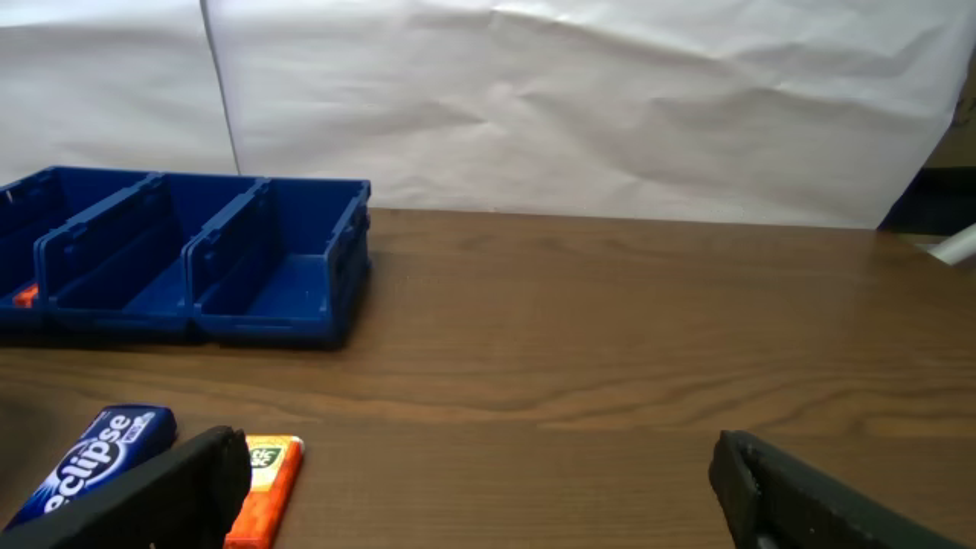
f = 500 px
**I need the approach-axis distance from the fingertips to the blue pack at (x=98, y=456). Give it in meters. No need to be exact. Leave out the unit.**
0.07

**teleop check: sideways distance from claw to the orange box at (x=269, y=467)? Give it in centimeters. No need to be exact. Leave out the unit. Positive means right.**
-12

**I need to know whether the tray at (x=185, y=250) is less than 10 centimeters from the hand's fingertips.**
No

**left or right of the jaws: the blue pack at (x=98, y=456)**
left

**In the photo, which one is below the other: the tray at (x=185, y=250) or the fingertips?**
The fingertips

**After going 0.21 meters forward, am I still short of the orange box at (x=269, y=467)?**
No

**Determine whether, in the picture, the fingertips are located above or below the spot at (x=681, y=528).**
Above

